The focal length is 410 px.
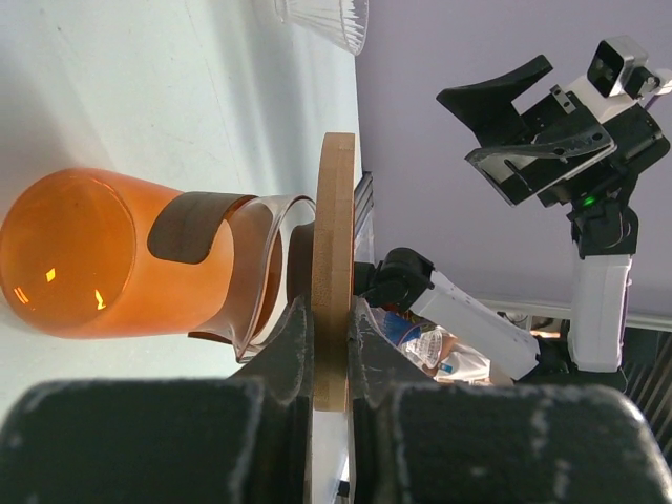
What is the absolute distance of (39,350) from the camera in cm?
20.3

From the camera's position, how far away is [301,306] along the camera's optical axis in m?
0.130

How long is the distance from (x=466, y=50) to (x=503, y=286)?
0.505 m

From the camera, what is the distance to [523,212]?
2.709ft

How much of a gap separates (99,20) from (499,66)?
65.0 centimetres

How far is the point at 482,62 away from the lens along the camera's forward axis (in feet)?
2.288

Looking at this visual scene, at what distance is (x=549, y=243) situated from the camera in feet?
2.774

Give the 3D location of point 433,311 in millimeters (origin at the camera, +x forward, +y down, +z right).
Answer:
(592, 81, 135)

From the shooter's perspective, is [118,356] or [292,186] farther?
[292,186]

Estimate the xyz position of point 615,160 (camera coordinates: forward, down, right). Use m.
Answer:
(0.435, -0.102, 0.296)

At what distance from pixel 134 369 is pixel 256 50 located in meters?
0.297

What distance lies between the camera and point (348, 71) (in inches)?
26.22

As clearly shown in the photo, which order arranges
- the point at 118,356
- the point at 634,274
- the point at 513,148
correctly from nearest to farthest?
the point at 118,356 → the point at 513,148 → the point at 634,274

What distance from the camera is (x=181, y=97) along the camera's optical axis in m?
0.289

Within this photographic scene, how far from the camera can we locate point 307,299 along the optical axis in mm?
136

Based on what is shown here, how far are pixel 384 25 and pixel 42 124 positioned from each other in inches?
25.42

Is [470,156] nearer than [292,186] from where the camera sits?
Yes

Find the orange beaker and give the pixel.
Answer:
(75, 268)
